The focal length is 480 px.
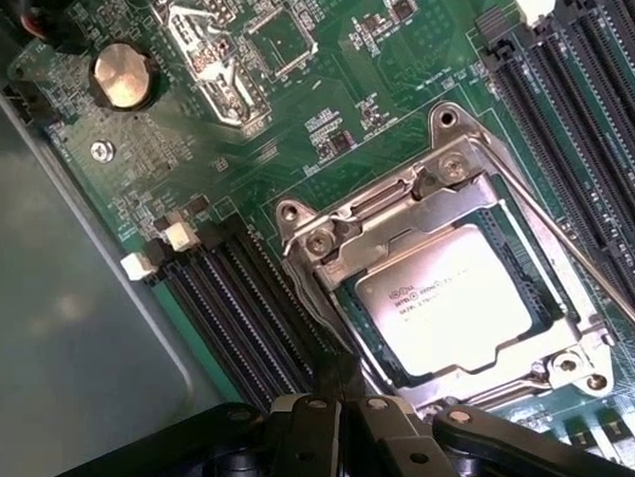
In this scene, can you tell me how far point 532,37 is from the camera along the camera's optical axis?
119 mm

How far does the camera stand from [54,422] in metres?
0.12

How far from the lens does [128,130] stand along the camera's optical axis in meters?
0.16

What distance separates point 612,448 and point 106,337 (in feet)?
0.55

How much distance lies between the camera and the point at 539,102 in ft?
0.43

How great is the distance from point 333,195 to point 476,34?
0.06 m

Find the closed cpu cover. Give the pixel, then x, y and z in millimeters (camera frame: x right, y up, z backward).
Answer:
(392, 218), at (22, 6, -144)

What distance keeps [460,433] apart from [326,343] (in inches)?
2.86

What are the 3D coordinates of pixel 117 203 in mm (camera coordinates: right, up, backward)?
(-72, 12, -168)

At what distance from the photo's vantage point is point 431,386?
0.16 metres

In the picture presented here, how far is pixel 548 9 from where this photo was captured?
0.367 feet

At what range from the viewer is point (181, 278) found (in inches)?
6.55

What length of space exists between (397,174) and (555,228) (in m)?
0.04

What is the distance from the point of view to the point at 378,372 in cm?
16.2

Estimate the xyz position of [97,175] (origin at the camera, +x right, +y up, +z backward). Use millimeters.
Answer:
(-78, 22, -166)

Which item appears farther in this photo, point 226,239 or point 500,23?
point 226,239

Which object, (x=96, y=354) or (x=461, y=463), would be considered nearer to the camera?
(x=461, y=463)

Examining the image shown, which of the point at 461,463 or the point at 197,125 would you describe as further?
the point at 197,125
